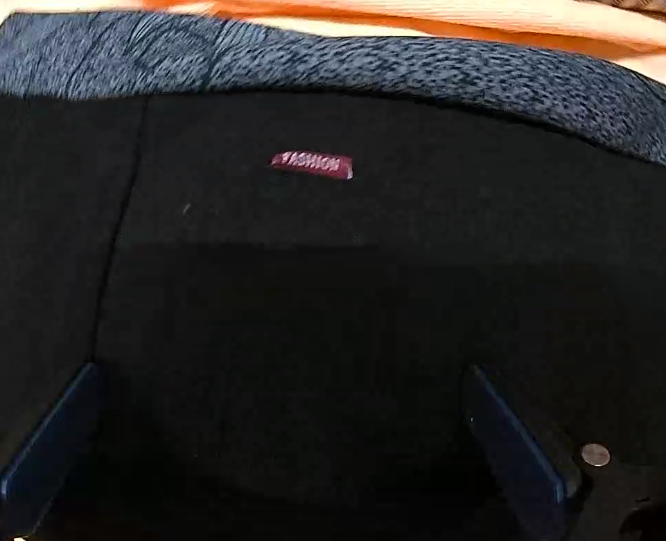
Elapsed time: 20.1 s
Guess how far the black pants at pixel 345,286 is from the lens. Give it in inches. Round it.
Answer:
5
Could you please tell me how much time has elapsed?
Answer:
20.1 seconds
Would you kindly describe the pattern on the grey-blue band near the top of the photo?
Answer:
Mottled, with small dark flecks
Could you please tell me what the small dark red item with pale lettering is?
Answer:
A fabric label
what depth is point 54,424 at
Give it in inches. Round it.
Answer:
3
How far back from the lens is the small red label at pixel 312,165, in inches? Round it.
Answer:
5
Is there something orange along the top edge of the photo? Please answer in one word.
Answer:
Yes
